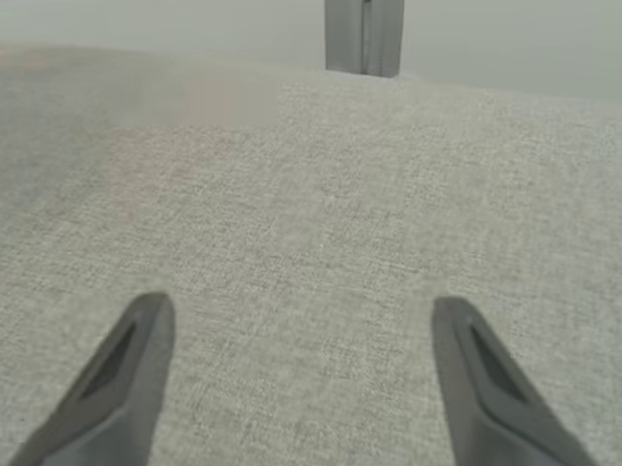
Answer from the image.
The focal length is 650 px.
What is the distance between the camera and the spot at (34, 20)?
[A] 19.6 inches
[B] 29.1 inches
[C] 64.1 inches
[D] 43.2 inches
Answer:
B
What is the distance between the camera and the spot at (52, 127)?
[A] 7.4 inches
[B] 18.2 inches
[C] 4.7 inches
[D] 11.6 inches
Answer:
D
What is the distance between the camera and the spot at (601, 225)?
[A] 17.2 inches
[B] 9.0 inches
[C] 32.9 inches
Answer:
B
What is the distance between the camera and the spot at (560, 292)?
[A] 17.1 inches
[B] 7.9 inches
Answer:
B
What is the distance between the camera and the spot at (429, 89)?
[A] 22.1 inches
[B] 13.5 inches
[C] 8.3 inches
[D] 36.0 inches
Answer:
B
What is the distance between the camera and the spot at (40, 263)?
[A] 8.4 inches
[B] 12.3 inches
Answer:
A
